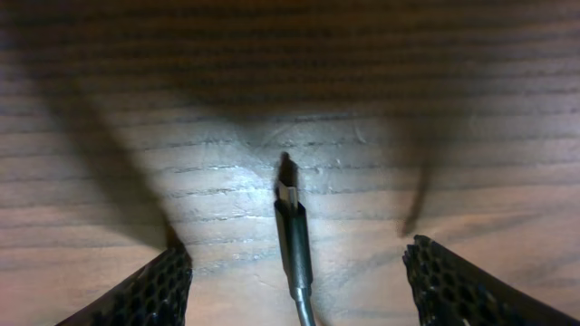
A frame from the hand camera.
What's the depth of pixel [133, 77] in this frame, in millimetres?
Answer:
60 mm
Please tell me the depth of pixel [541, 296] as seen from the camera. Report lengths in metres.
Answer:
0.141 m
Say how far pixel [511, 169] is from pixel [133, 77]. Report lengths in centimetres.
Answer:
10.4 cm
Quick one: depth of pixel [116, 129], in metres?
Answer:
0.067 m
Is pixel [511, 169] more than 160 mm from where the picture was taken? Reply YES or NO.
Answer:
NO
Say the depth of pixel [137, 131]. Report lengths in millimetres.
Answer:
67 mm
